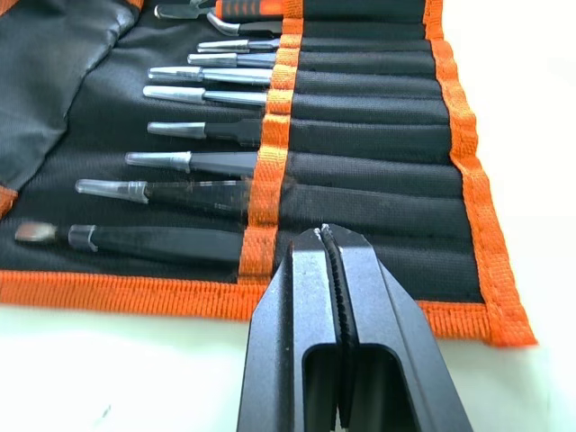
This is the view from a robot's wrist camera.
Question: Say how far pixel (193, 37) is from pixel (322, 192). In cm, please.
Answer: 12.2 cm

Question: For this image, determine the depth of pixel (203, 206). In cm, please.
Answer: 11.6 cm

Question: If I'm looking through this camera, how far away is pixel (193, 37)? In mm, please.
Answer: 181 mm

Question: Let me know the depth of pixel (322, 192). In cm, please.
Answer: 11.8 cm

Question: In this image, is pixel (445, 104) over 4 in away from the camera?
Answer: Yes

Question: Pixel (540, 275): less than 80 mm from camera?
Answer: No

